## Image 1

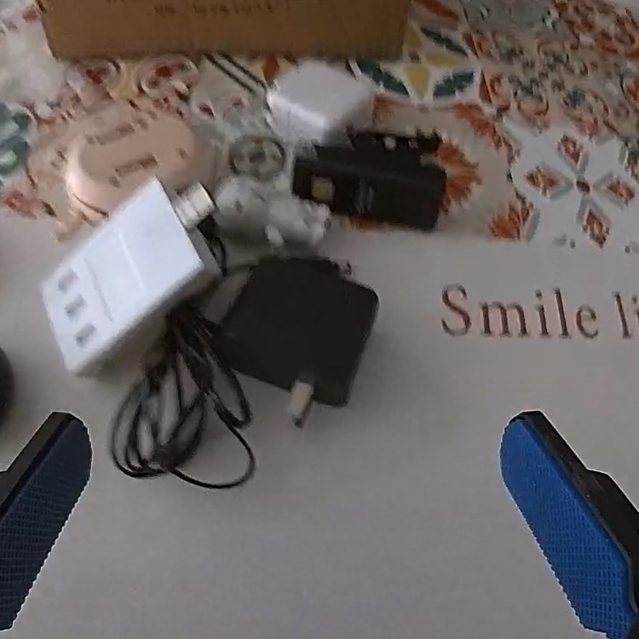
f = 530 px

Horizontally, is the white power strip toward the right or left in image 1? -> left
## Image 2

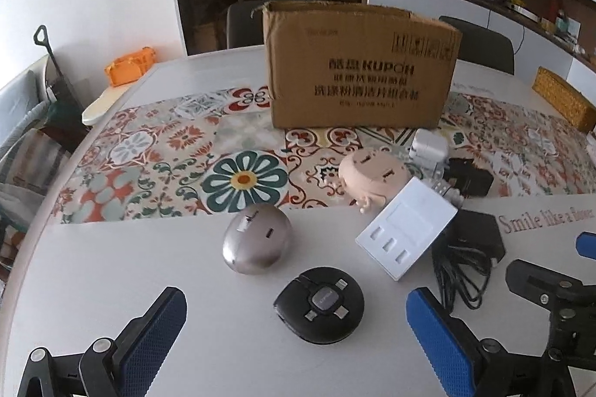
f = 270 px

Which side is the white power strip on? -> right
